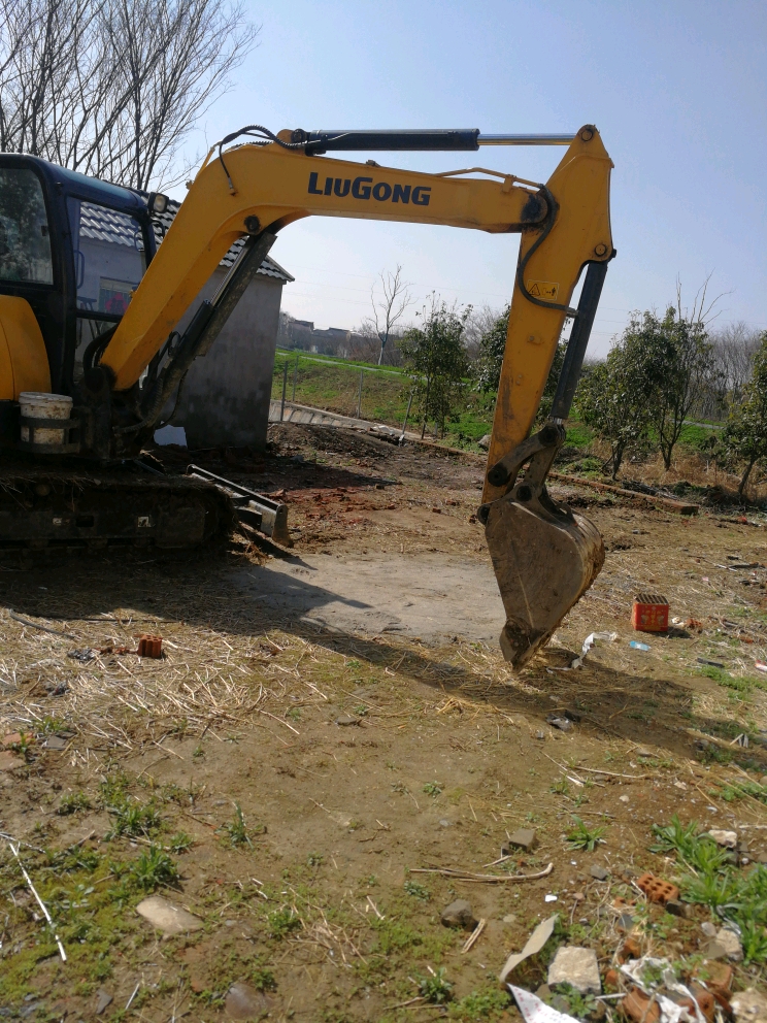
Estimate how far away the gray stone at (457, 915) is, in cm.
305.7
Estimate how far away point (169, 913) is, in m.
2.918
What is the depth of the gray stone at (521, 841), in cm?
356.1
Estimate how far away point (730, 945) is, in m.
2.969
